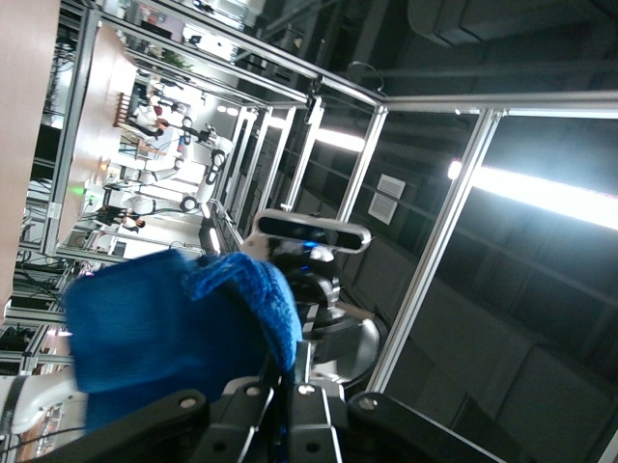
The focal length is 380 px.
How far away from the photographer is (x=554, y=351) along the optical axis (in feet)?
6.896

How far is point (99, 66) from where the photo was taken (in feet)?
5.920

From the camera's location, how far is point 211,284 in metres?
0.141

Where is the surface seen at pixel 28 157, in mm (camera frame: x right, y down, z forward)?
(-858, -236, 1122)

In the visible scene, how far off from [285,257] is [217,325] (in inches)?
9.51

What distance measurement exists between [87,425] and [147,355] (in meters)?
0.031

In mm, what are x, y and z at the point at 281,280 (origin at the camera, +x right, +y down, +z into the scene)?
(-12, 18, 149)

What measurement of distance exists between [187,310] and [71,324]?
0.045m

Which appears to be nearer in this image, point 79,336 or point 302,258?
point 79,336

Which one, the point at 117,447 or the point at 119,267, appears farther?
the point at 119,267

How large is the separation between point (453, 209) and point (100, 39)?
1721mm

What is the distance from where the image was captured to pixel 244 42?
1256mm

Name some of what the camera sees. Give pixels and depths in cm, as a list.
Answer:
- towel (174, 328): 15.4 cm

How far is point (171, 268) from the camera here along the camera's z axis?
0.545 feet

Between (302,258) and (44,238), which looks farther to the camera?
(44,238)

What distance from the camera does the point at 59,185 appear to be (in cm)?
170.1

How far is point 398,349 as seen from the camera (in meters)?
1.138

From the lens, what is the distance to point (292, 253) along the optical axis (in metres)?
0.402
